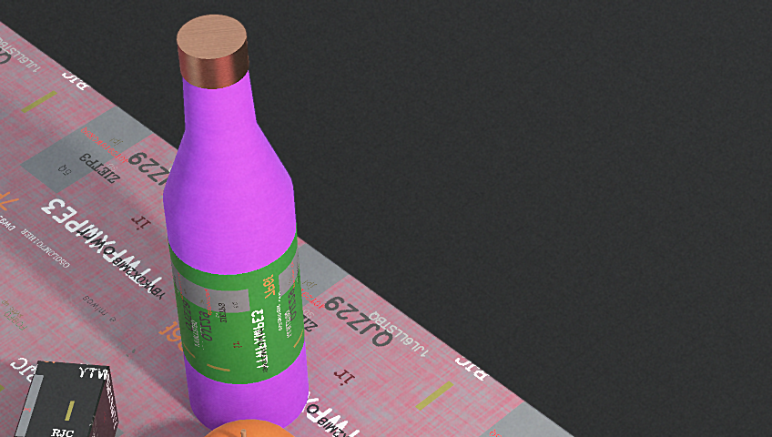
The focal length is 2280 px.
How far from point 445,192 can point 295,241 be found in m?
1.330

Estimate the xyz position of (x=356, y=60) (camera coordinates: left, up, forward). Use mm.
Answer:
(33, 176, 2546)

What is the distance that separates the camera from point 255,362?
1086mm

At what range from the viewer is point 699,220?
2348 mm

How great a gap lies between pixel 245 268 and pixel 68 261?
203mm

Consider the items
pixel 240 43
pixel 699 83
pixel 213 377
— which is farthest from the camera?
pixel 699 83

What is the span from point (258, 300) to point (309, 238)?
1287 mm

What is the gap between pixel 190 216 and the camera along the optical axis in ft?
3.369

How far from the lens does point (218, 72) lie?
0.978 meters

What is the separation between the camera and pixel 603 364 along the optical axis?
220.9 centimetres

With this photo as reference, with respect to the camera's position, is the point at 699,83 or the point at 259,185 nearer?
the point at 259,185

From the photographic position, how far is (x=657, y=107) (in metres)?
2.475

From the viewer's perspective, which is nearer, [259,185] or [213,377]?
[259,185]

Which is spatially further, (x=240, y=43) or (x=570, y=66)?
(x=570, y=66)

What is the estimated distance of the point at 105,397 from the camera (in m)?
1.098

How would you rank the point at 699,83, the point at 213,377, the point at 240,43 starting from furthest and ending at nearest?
the point at 699,83 → the point at 213,377 → the point at 240,43

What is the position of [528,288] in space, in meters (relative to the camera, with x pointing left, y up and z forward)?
(-0.143, -0.070, 2.285)

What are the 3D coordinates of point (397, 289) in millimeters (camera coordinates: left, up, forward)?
(-11, -71, 2290)

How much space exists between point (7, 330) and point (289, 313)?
18.1 cm

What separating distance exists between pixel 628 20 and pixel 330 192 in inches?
16.94

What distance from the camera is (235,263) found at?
103.8 centimetres

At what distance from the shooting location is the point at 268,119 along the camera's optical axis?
97.59 inches

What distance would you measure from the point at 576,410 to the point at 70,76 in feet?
3.139
